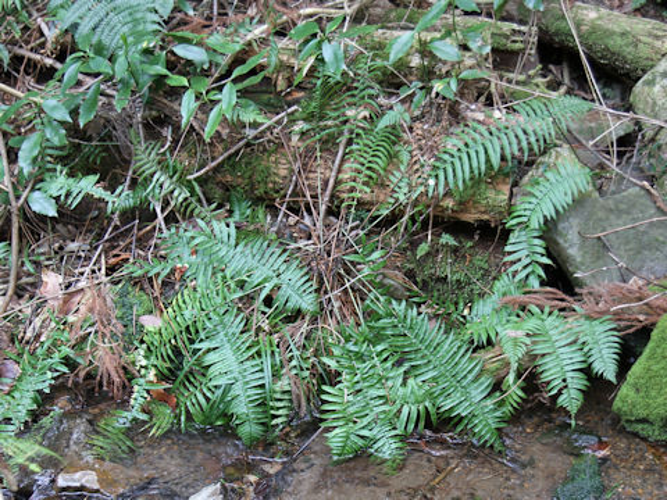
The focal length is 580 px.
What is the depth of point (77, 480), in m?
2.73
